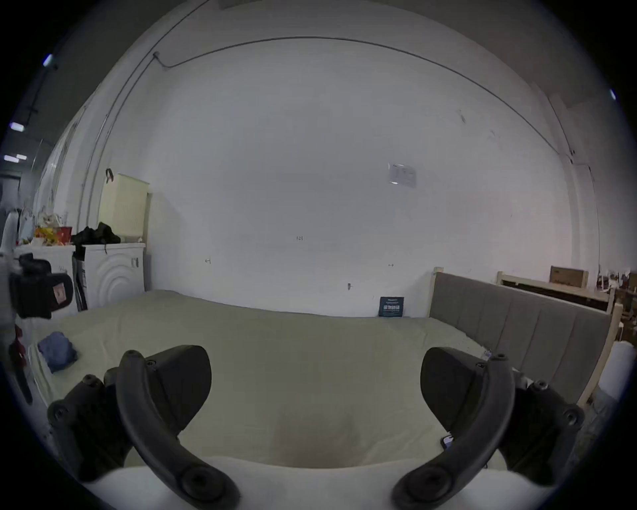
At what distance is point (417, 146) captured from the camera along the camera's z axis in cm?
114.8

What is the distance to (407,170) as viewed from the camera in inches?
45.53

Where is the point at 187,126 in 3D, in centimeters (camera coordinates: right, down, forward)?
(-115.3, -114.2, 113.6)

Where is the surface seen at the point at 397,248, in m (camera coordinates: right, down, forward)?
(0.520, -0.044, 1.173)

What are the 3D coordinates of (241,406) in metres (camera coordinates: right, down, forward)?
(-0.196, 0.381, 0.349)

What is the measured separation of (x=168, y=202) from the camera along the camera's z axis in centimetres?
115.9

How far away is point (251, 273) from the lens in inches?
46.07

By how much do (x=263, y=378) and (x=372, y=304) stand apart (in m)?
0.87

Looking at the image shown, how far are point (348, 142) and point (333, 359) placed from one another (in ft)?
4.21

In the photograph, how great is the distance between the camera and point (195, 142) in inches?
45.03

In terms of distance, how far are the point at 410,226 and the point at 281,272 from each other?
2.975ft

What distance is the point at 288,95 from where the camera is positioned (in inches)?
44.48

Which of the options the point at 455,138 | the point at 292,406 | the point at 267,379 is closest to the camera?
the point at 292,406

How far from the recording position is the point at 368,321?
1.03 meters

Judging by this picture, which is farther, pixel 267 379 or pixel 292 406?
pixel 267 379

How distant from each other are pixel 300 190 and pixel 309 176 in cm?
11.6

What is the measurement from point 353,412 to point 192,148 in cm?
185.9

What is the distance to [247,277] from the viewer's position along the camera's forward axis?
117.1cm

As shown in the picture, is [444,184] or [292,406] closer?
[292,406]

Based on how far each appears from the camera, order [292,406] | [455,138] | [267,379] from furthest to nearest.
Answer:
1. [455,138]
2. [267,379]
3. [292,406]

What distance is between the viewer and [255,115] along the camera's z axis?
3.732 feet

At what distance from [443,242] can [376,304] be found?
65.9 centimetres

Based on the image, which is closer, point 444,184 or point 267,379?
point 267,379
